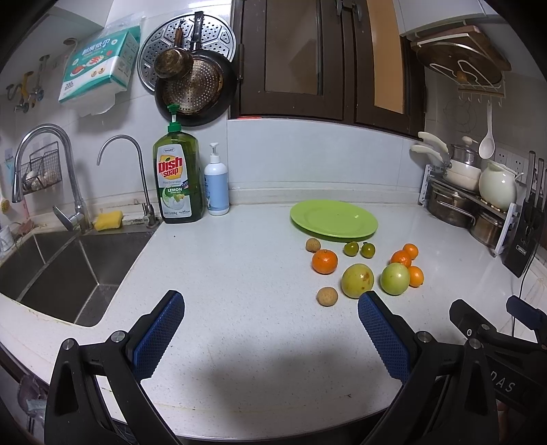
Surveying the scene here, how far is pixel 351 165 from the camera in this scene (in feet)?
2.010

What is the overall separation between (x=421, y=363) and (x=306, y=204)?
1.756 ft

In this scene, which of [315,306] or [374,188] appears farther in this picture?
[374,188]

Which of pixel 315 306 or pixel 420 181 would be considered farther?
pixel 420 181

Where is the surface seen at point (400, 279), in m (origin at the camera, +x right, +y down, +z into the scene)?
(0.192, 0.070, 0.266)

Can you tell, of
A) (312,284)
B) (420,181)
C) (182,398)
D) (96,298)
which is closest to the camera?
(182,398)

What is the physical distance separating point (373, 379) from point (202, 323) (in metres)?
0.215

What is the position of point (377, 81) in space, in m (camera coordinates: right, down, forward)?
(0.387, -0.546, 0.545)

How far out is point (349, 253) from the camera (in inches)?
14.77

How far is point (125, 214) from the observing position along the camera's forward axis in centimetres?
55.1

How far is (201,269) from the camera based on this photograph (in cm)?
34.0

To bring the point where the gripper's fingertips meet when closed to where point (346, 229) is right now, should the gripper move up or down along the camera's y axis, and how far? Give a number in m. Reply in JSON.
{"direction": "up", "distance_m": 0.042}

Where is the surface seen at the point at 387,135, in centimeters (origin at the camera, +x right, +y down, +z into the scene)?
(38.9, -32.5, 57.4)

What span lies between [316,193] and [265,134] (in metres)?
0.234

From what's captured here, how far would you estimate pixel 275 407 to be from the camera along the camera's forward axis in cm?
14.9

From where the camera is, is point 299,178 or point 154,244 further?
point 299,178

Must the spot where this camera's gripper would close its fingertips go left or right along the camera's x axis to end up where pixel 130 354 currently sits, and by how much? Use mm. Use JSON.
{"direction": "left", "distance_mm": 53}

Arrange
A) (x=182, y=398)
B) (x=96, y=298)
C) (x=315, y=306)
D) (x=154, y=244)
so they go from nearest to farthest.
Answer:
(x=182, y=398) < (x=315, y=306) < (x=154, y=244) < (x=96, y=298)

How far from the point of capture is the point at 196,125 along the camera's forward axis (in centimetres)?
49.7

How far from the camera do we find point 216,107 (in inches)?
18.29

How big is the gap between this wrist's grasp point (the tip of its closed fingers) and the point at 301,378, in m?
0.129

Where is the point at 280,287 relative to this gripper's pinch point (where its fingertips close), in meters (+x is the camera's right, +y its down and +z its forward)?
(0.014, 0.047, 0.180)

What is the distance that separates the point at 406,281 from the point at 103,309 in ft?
2.501

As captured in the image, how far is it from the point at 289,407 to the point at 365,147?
2.241ft

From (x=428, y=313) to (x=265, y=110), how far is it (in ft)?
2.134

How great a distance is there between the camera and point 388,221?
0.529 meters

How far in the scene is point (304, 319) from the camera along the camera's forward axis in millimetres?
253
